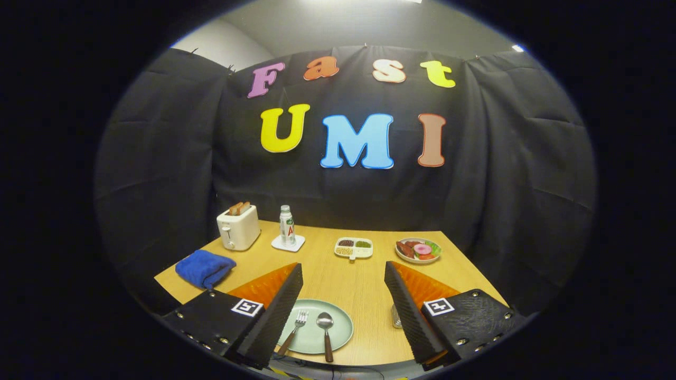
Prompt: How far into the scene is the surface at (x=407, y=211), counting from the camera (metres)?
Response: Approximately 0.879 metres.

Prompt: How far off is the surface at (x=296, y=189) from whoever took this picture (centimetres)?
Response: Approximately 95.5 centimetres.

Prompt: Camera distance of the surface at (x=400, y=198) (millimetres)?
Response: Approximately 870 millimetres.

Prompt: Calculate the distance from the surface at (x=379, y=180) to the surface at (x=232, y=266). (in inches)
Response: Approximately 31.6 inches.

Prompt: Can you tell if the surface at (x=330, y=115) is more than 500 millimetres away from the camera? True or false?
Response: True.

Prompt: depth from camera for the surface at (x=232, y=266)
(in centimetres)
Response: Approximately 49.9 centimetres.

